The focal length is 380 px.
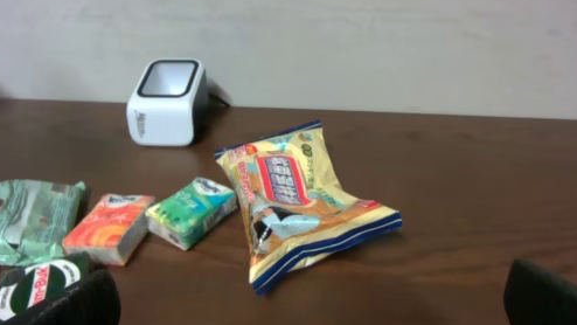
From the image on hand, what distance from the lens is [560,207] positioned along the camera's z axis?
375 mm

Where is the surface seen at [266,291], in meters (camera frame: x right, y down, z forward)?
(-0.017, 0.102, 0.300)

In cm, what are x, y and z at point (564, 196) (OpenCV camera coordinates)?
(29.5, 3.7, 38.9)

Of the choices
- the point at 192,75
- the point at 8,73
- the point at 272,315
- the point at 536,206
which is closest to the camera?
the point at 272,315

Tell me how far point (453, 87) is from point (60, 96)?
656 mm

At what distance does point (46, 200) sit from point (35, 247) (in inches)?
2.42

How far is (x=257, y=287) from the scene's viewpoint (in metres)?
0.281

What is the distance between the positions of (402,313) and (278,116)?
379 mm

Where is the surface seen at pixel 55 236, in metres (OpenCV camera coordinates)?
(-0.203, 0.065, 0.338)

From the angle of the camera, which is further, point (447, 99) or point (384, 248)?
point (447, 99)

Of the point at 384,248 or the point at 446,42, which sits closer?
the point at 384,248

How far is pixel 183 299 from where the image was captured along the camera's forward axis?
0.974 ft

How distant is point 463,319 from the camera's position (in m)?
0.268

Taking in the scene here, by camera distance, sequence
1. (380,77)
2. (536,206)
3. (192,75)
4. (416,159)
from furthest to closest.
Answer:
(380,77), (192,75), (416,159), (536,206)

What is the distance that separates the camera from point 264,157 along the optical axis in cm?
39.7

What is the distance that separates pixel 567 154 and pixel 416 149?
0.626ft

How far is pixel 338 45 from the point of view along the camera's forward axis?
0.556 metres

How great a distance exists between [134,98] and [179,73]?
73 millimetres

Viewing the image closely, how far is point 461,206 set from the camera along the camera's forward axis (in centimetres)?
38.3

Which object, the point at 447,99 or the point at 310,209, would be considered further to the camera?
the point at 447,99

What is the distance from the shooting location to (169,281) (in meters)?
0.314

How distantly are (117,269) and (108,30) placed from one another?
1.387 feet

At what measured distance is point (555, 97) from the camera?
54.5cm
